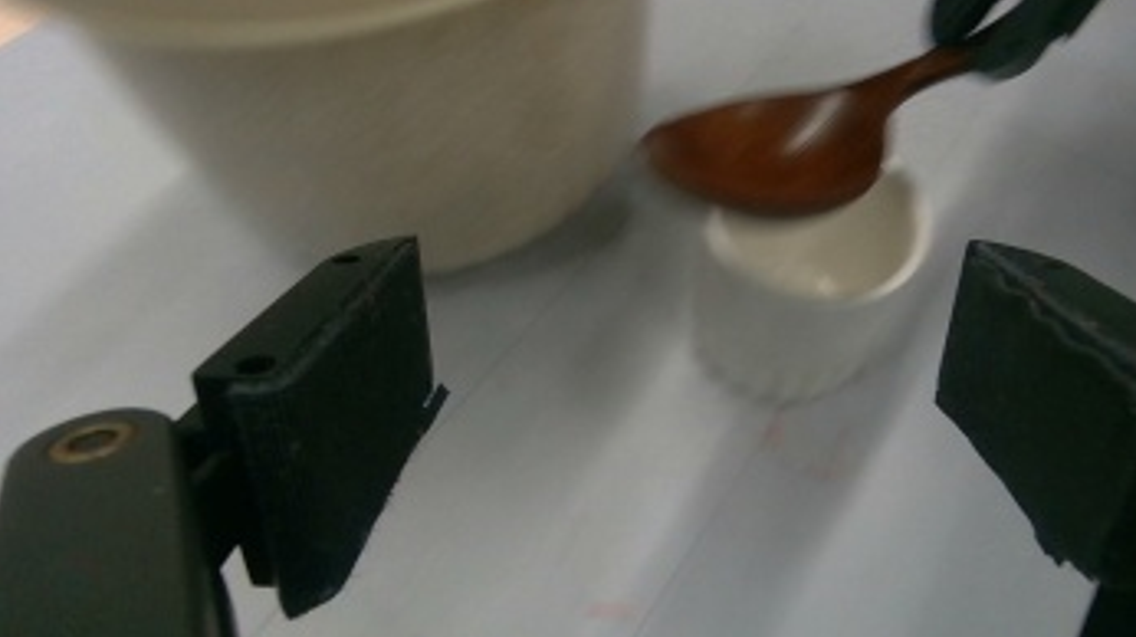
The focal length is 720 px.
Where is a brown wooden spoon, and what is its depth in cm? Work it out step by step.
Location: (773, 155)
Edges: (806, 92), (835, 203)
Size in pixels = √((835 - 806)² + (203 - 92)²) = 115 px
Actual size ≈ 3.1 cm
Distance from the camera = focal length × actual size / size in pixels = 720 × 3.1 / 115 = 19.4 cm
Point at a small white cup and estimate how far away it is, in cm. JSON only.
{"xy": [792, 316], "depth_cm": 19.8}
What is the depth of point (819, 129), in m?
0.188
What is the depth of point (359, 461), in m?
0.085
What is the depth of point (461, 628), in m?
0.212
